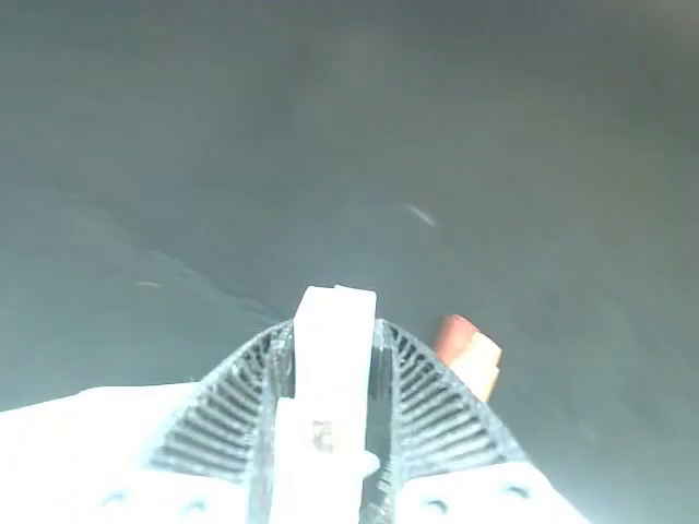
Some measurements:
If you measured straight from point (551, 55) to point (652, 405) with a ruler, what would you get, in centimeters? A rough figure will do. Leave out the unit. 22
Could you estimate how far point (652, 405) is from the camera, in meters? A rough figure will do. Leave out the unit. 0.25
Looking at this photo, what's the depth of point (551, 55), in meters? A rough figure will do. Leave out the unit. 0.32
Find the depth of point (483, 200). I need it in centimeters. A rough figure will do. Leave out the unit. 30
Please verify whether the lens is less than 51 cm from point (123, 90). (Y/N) Y
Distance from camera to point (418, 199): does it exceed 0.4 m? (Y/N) N
